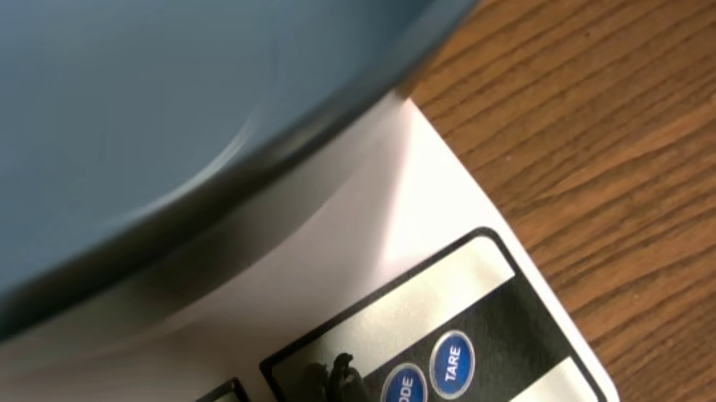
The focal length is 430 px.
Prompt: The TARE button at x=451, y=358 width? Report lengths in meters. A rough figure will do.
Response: I'd estimate 0.01 m.

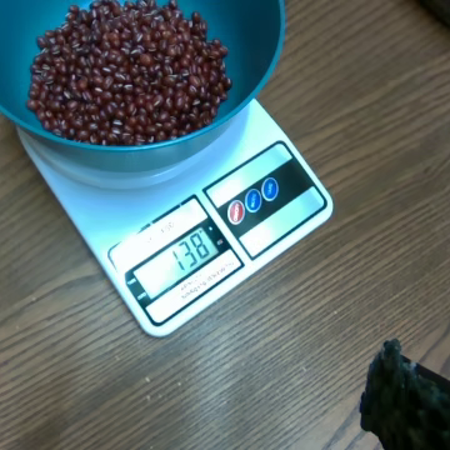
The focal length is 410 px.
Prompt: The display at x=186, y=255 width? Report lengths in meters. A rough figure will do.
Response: I'd estimate 0.02 m.

